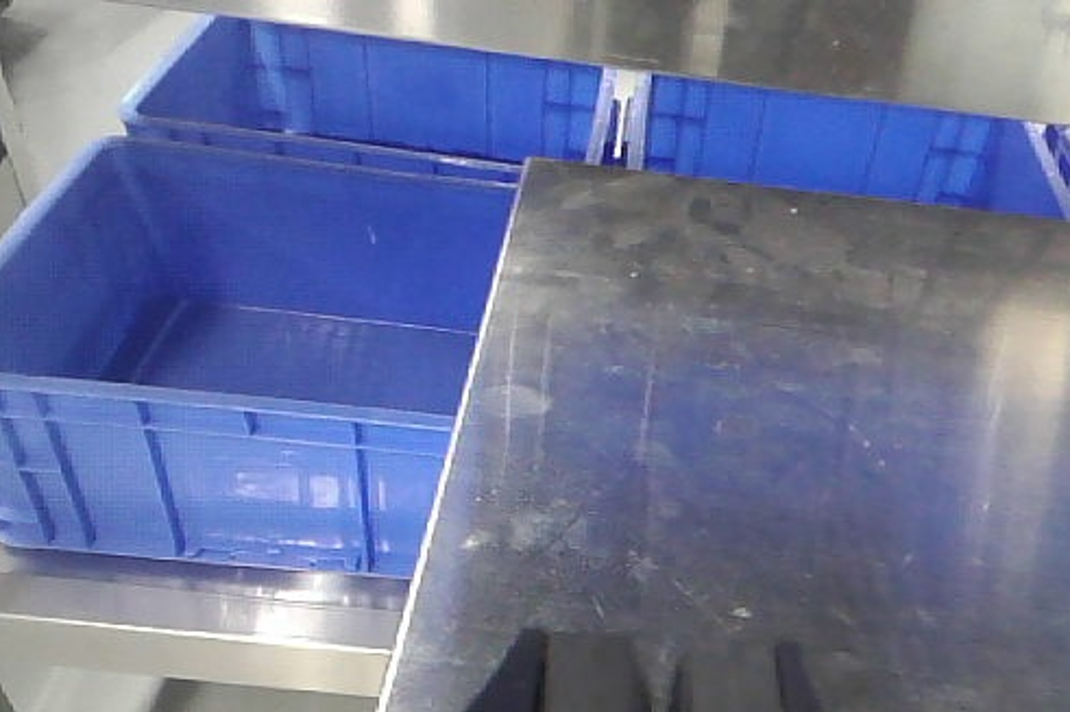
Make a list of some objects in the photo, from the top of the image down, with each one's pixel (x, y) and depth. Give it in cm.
- blue plastic crate: [297, 92], 127.4 cm
- blue plastic crate: [728, 131], 118.8 cm

